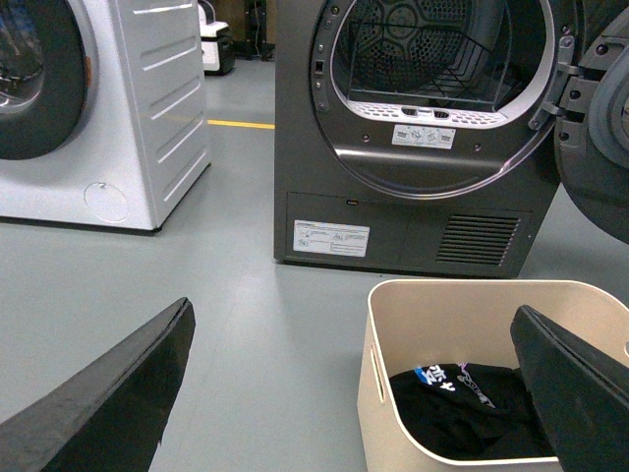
Euclidean distance point (301, 130) to point (104, 128) (inches) = 19.1
Euclidean distance point (133, 386) to point (538, 317) (inches) = 3.5
Euclidean distance point (79, 395) to point (150, 179) (inches) = 41.2
point (562, 334) range from camera (inches) = 3.4
estimated depth of point (79, 395) (inches) = 2.5
point (104, 128) distance from lens (inches) = 36.4
